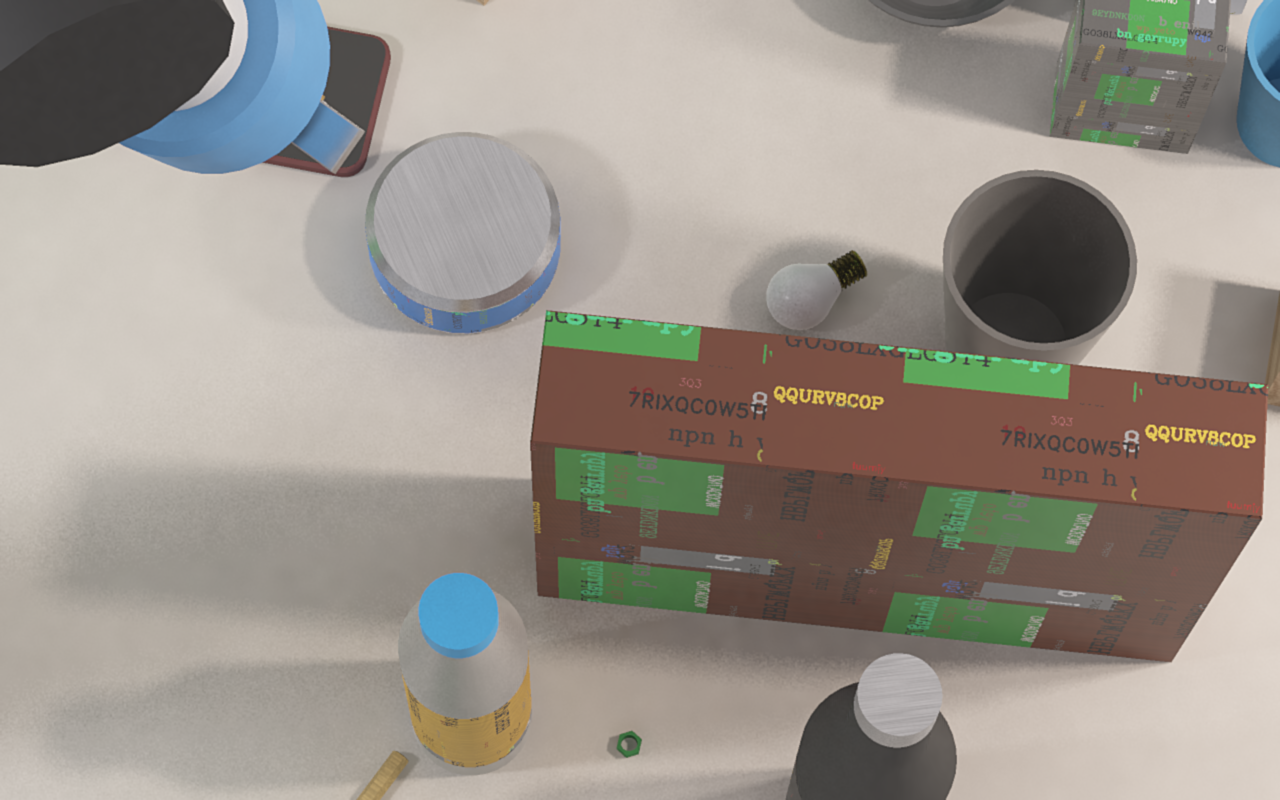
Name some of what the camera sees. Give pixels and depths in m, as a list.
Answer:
- box (1139, 71): 1.421 m

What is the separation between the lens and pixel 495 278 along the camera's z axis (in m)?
1.43

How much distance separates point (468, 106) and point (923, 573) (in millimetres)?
324

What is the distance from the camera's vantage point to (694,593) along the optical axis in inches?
54.69

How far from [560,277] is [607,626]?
6.37 inches

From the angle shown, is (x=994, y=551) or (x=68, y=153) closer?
(x=68, y=153)

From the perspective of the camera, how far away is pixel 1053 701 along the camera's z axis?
4.613 feet

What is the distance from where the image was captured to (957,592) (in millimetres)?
1349

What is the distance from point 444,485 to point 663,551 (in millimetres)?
137

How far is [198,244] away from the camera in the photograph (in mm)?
1471

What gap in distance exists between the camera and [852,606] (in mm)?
1383

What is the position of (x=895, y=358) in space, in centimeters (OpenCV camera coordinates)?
(9.6, -1.6, 124.0)

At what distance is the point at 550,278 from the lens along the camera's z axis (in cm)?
145.6

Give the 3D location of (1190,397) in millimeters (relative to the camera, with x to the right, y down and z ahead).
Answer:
(206, -1, 1237)

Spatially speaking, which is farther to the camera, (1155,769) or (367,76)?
(367,76)

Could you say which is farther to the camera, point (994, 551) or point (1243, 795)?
point (1243, 795)

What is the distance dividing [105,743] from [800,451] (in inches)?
13.89

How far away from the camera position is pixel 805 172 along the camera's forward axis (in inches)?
58.54
